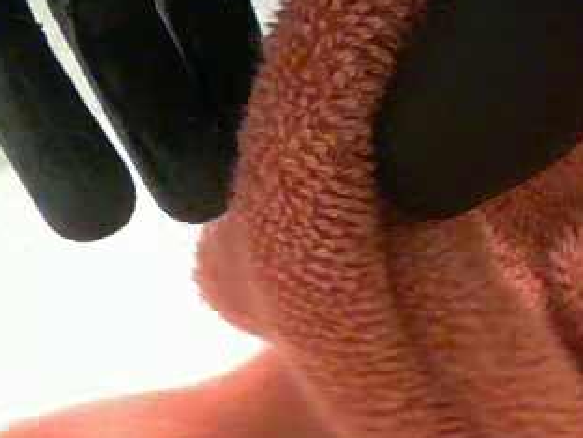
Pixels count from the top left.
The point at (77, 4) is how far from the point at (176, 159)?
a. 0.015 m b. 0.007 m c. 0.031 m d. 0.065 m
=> c. 0.031 m
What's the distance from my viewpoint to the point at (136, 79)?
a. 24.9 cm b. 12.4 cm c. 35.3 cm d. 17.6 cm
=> b. 12.4 cm
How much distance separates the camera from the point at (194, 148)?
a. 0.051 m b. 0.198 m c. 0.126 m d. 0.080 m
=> c. 0.126 m
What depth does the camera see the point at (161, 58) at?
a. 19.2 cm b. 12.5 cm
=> b. 12.5 cm
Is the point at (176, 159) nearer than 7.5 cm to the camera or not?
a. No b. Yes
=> a. No
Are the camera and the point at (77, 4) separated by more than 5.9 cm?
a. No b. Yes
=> b. Yes
